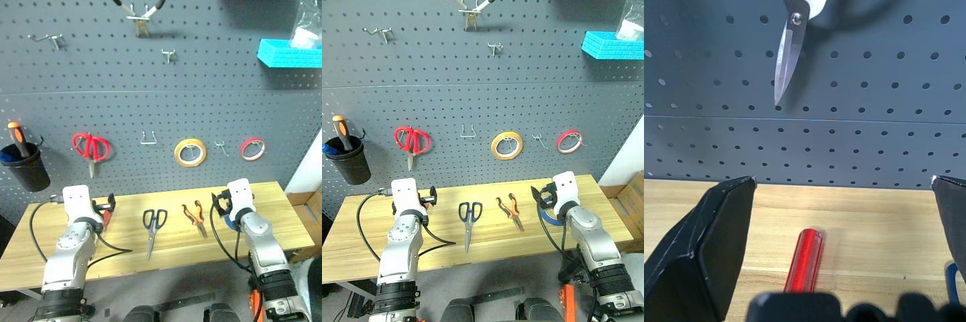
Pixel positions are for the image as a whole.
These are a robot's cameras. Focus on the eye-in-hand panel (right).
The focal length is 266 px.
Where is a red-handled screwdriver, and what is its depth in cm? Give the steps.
Pixel: (804, 269)
Edges: (792, 258), (819, 265)
Size in the image = √((819 - 792)² + (265 - 258)²) = 28 px
True size ≈ 2.4 cm
Distance from the camera = focal length × true size / size in the image = 266 × 2.4 / 28 = 22.8 cm
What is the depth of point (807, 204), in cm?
28.0
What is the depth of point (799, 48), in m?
0.184
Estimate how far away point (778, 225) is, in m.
0.265
